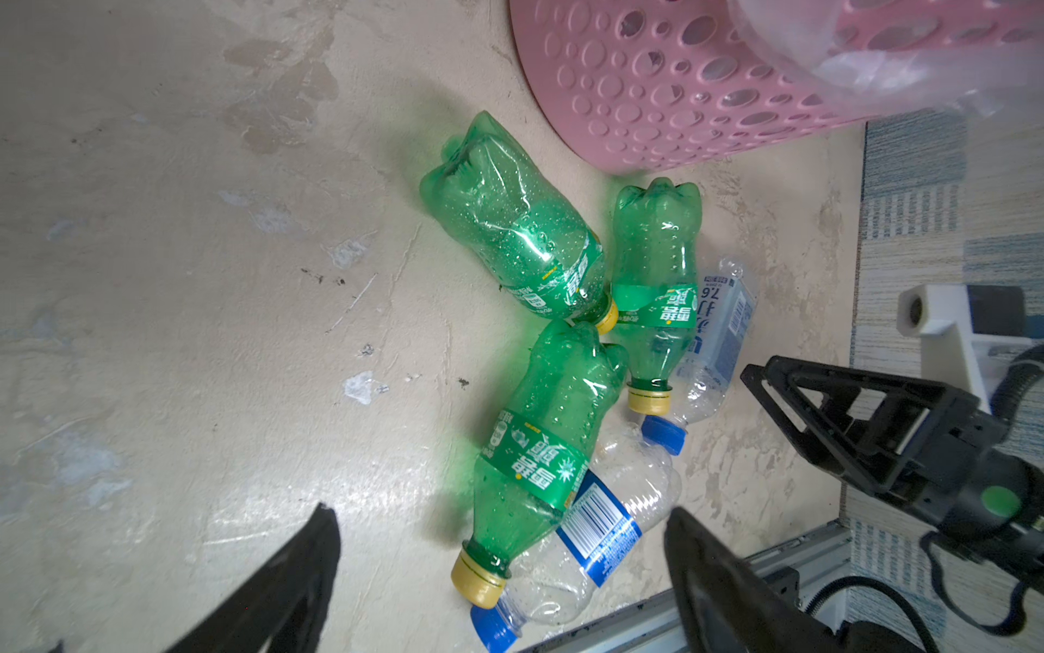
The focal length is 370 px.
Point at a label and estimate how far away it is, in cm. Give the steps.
Position in the image: (527, 452)
Endpoints: (491, 434), (579, 485)
Span in the image = sqrt((579 - 491)^2 + (485 - 434)^2) = 102 px
Physical span ≈ 5.6 cm
Depth = focal length * physical span / span in the image = 370 * 5.6 / 102 = 20.3 cm
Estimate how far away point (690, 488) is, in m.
0.366
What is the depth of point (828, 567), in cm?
54.1
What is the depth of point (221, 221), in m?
0.174
